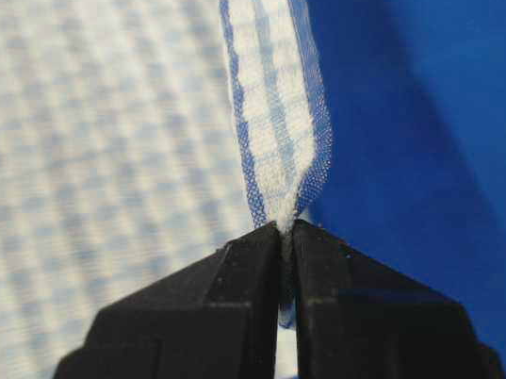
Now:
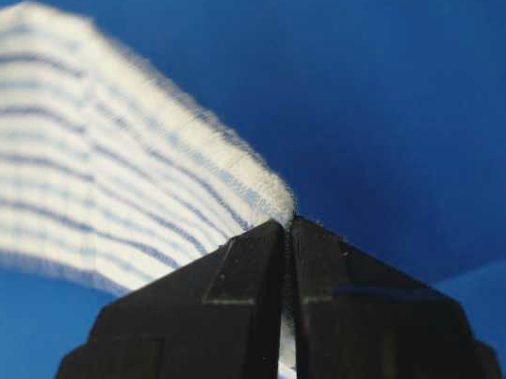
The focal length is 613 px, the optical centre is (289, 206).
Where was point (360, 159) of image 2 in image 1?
out of view
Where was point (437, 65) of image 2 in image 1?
out of view
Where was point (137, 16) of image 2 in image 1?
out of view
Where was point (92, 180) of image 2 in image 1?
out of view
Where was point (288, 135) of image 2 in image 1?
out of view
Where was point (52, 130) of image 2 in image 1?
out of view
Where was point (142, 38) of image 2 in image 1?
out of view
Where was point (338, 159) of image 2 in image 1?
out of view
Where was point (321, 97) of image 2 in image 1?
out of view
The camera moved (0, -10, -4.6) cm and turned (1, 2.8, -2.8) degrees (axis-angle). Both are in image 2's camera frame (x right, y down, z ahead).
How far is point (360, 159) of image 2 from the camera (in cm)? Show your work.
Same point in image 1: out of view, so can't triangulate
Depth ≈ 33.7 cm
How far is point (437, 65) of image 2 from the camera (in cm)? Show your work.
Same point in image 1: out of view, so can't triangulate
Depth ≈ 35.5 cm
